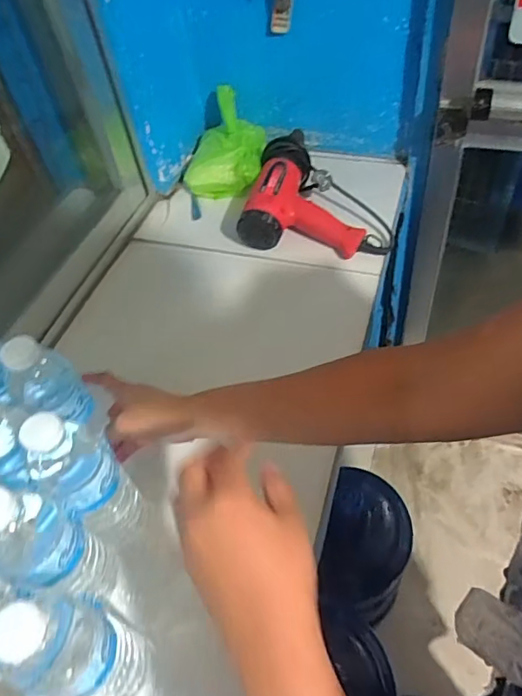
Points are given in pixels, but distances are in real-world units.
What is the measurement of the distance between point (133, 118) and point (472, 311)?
133.0 cm

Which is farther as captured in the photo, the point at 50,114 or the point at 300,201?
the point at 50,114

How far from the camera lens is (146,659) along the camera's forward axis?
49.6 cm

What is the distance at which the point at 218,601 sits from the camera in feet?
0.950

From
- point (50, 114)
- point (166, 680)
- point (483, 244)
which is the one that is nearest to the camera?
point (166, 680)

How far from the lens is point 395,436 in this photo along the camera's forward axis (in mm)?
447

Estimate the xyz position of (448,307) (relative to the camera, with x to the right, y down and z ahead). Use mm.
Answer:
(657, -142, 1748)

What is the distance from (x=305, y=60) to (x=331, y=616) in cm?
94.6

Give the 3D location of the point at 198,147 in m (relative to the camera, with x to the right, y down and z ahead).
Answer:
(-0.113, -0.369, 0.929)

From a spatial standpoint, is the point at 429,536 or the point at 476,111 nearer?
the point at 476,111

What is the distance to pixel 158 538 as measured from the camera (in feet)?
1.880

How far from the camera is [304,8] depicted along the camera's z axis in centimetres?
76.3

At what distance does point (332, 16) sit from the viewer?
2.530ft

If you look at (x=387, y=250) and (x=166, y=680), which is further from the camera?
(x=387, y=250)

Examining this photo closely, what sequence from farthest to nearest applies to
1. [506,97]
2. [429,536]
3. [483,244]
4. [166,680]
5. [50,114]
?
[483,244] → [429,536] → [50,114] → [506,97] → [166,680]

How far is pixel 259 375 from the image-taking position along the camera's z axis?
32.94 inches

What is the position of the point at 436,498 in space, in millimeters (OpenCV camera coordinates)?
(470, 402, 1361)

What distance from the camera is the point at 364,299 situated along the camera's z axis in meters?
0.770

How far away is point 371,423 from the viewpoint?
44.0 centimetres

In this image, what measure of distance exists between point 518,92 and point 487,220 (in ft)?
4.316

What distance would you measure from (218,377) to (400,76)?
0.570 m

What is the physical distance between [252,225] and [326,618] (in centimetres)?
66.9
